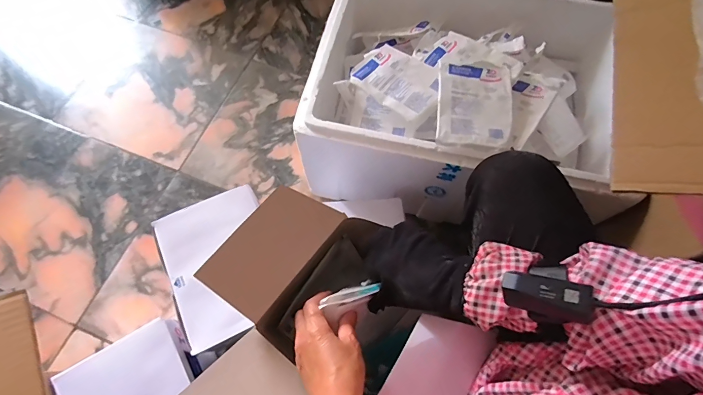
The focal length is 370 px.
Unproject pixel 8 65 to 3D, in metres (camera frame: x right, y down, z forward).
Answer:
(-0.957, -0.370, 1.022)

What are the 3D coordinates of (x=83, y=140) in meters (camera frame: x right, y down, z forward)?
(-0.688, -0.147, 0.940)

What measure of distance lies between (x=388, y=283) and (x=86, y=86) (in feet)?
3.424

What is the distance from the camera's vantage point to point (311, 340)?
0.403 metres

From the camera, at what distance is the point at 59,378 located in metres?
0.579

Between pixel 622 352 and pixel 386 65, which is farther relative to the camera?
pixel 386 65

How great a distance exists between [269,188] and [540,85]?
623 millimetres

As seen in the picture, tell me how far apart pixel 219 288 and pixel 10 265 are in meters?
0.716

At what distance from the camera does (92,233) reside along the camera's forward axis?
852 mm

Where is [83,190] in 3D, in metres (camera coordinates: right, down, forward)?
(-0.653, -0.018, 0.893)

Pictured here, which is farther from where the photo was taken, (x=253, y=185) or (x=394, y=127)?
(x=253, y=185)

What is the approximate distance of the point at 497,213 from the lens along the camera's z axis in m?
0.436

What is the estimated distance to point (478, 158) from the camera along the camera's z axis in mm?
590

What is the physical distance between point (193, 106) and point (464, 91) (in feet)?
2.368

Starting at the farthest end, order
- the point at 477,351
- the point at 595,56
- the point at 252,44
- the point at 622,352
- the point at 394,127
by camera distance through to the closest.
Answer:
the point at 252,44 → the point at 595,56 → the point at 394,127 → the point at 477,351 → the point at 622,352

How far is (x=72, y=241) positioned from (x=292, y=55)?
28.55 inches

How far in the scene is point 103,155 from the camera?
929 millimetres

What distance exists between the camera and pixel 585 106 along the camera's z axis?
759mm

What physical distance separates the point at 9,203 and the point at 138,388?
62.2cm

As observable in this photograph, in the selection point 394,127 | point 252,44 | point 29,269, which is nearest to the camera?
point 394,127

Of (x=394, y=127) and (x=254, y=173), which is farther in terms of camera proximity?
(x=254, y=173)

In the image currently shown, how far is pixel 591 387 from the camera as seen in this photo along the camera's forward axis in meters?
0.346

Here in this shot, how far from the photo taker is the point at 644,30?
473 mm
